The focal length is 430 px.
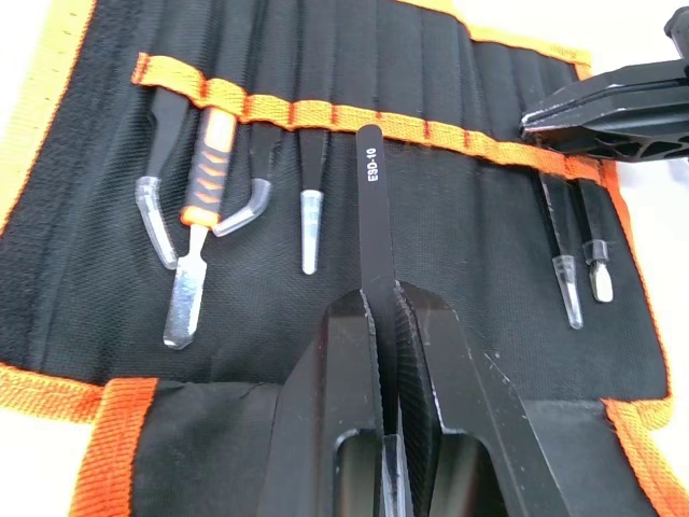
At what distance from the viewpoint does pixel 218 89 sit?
133 millimetres

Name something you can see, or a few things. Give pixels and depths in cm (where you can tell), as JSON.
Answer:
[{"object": "clear tip cap", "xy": [310, 206]}, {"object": "slim black metal tweezer", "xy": [371, 206], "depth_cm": 11.5}]

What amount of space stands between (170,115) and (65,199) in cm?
3.8

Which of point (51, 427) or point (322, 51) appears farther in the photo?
point (322, 51)

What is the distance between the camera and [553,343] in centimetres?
13.9

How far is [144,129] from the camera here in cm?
12.3

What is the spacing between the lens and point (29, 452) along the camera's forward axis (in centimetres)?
9.9

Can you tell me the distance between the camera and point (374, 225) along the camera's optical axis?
0.111 meters

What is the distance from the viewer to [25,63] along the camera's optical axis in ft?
0.389

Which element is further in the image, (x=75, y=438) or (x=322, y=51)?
(x=322, y=51)

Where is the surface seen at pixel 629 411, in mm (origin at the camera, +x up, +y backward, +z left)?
(-49, -133, -91)

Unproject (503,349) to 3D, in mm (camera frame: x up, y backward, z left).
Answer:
(-29, -134, -51)

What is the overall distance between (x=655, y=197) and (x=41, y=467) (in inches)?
8.95

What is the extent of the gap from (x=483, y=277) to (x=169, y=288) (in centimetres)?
9.8

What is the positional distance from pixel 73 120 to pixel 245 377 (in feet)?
0.278

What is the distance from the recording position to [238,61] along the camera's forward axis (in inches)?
5.51

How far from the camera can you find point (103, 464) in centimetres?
9.3

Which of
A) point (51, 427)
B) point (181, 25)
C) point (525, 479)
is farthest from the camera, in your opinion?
point (181, 25)
